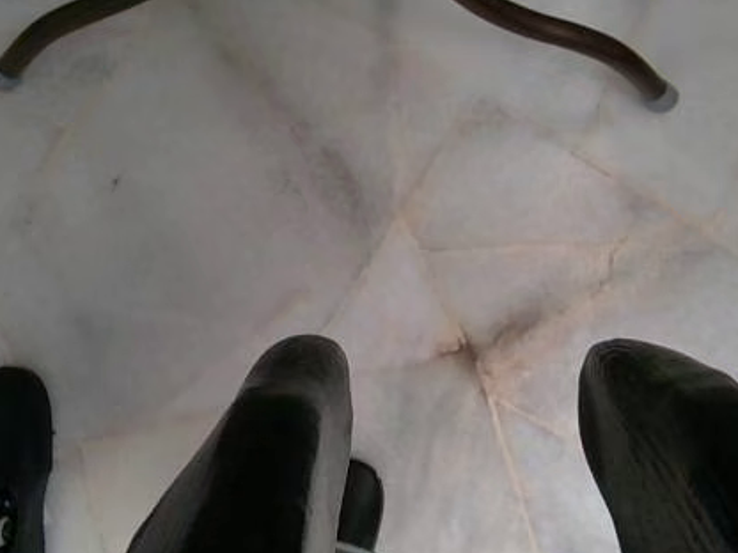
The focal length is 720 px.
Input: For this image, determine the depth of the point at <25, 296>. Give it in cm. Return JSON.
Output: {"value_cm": 65.2}
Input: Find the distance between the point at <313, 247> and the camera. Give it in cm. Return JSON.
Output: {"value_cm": 66.4}
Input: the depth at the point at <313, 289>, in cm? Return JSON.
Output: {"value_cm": 65.7}
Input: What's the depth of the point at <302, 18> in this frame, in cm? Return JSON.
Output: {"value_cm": 70.4}
